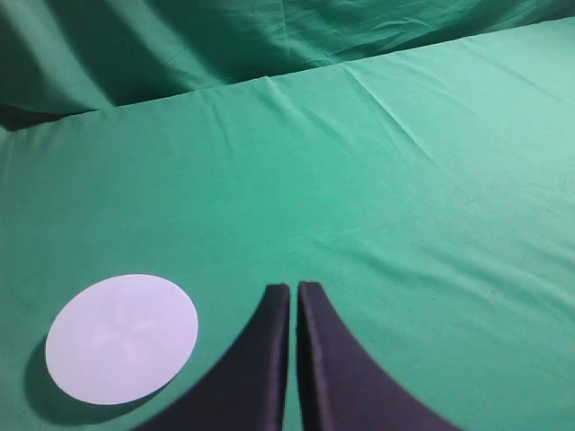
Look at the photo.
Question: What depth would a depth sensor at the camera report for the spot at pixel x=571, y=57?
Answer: Its depth is about 0.704m.

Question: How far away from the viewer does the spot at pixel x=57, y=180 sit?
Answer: Looks like 0.547m.

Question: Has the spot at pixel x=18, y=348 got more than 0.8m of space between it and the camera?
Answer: No

